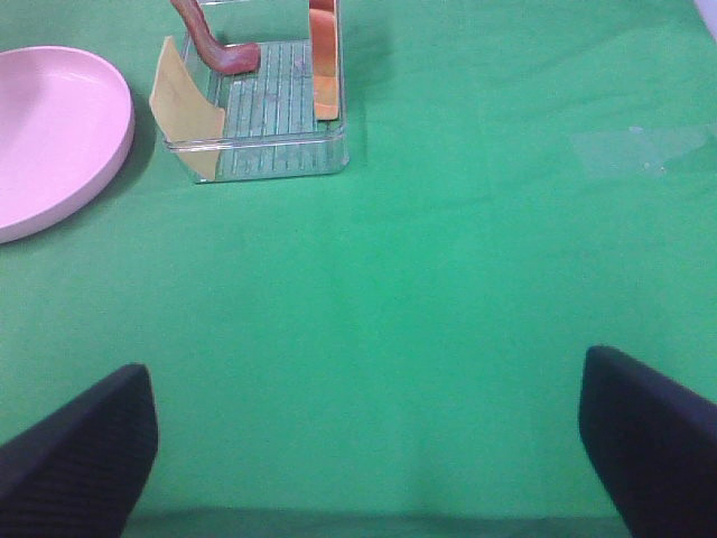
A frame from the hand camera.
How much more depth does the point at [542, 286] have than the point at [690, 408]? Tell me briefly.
The gap is 27.9cm.
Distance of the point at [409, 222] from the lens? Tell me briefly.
That's 40.4cm.
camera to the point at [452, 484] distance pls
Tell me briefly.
That's 30.6cm.
